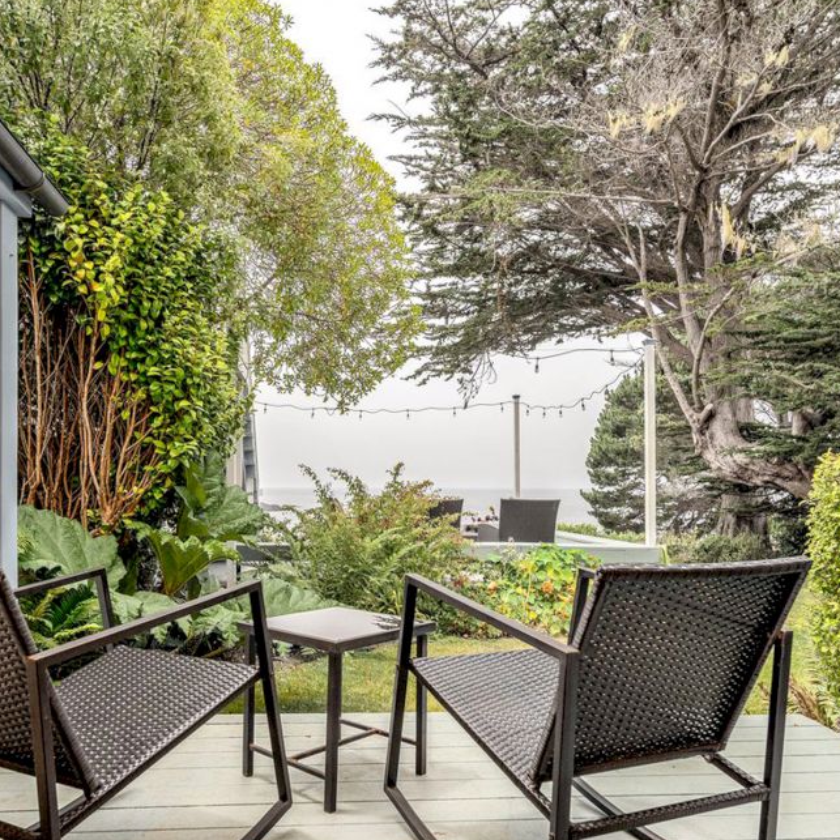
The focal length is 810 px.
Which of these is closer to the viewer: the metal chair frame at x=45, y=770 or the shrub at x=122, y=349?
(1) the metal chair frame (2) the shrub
(1) the metal chair frame
